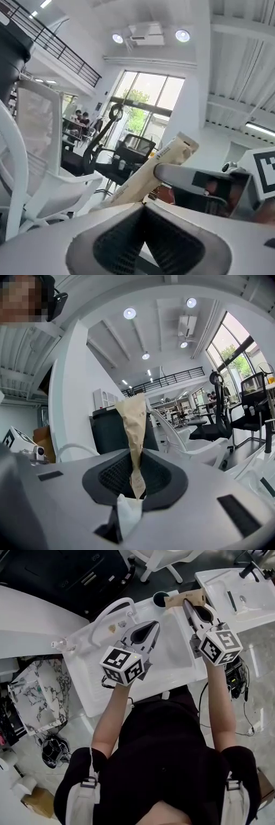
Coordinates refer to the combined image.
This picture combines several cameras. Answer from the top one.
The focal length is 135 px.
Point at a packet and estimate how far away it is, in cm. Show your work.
Location: (159, 159)
Opposite edges: (138, 169), (156, 188)
Size in the image = sqrt((156 - 138)**2 + (188 - 169)**2) = 26 px
True size ~ 3.9 cm
Distance from the camera = focal length * true size / size in the image = 135 * 3.9 / 26 = 20.2 cm
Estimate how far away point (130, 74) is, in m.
5.777
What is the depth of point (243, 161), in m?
0.163
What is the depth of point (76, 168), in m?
1.070
